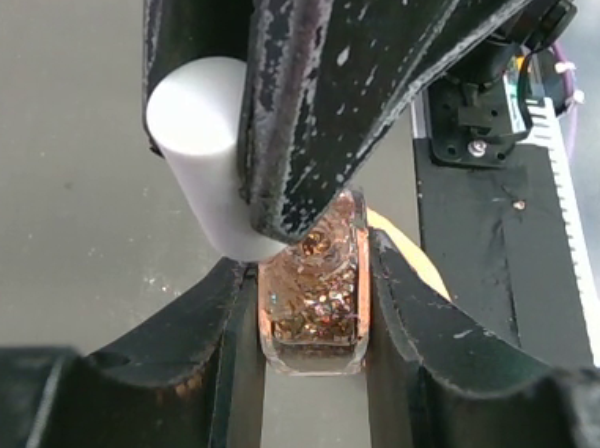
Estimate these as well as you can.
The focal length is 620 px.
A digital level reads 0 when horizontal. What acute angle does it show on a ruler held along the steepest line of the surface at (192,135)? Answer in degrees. 21
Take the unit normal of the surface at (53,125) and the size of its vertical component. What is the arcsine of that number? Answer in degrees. 90
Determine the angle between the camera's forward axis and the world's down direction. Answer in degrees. 26
